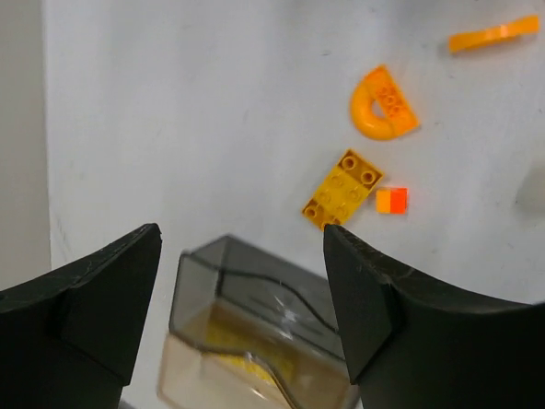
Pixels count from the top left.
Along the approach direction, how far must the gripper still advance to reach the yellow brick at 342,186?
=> 8.4 cm.
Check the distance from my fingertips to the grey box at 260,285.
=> 19.4 cm.
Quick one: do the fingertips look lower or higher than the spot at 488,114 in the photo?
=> Lower.
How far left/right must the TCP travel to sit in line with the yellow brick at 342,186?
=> Right 7.0 cm.
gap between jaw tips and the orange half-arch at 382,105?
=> 15.4 cm.
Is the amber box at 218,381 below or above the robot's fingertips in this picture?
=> Below.
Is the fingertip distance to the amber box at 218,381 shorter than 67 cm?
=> Yes.
